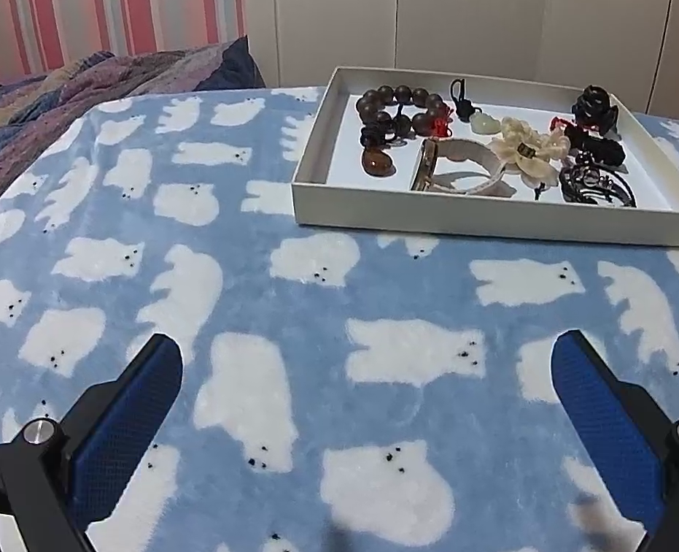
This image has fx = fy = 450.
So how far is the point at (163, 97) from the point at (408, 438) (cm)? ~46.8 cm
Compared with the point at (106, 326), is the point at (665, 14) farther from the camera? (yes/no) yes
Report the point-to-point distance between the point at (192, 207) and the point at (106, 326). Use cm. ~12.0 cm
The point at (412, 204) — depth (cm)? ~28.8 cm
